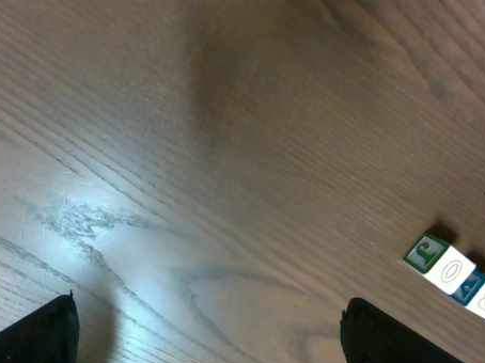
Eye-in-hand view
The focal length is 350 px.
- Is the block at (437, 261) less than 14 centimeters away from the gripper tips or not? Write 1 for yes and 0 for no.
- 0
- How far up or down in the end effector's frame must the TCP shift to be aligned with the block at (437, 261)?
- 8.8 centimeters down
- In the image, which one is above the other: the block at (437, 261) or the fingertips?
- the block at (437, 261)
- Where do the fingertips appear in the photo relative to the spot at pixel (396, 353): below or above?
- above
